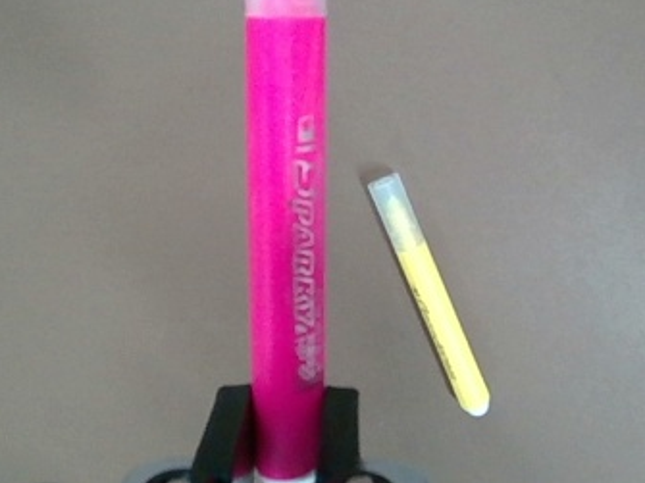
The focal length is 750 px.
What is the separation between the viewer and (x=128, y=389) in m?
0.382

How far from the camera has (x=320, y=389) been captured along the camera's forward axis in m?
0.155

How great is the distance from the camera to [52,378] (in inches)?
14.87

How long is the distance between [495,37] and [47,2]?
0.659ft

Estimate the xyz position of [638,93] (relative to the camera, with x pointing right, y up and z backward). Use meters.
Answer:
(0.150, 0.070, -0.343)

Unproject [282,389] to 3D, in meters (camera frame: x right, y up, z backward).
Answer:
(-0.008, -0.029, -0.150)

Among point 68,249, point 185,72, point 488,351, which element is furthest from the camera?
point 488,351

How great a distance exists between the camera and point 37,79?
0.330 m

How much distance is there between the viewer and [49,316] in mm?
367

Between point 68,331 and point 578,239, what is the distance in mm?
254

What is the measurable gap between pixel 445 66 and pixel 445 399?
17.0 cm

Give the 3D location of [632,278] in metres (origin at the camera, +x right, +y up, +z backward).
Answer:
(0.156, -0.018, -0.374)

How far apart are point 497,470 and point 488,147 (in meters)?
0.176

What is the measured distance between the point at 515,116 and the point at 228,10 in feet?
0.463

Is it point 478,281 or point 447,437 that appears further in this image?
point 447,437

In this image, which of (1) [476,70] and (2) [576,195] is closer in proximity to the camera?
(1) [476,70]

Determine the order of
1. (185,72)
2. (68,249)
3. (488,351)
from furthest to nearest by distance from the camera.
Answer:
(488,351), (68,249), (185,72)

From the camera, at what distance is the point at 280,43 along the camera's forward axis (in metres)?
0.129

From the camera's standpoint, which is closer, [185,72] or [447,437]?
[185,72]

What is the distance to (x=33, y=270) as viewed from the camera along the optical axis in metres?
0.359

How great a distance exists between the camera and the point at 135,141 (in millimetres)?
341

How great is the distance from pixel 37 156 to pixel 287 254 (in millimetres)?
238

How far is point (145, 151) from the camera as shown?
1.124 ft
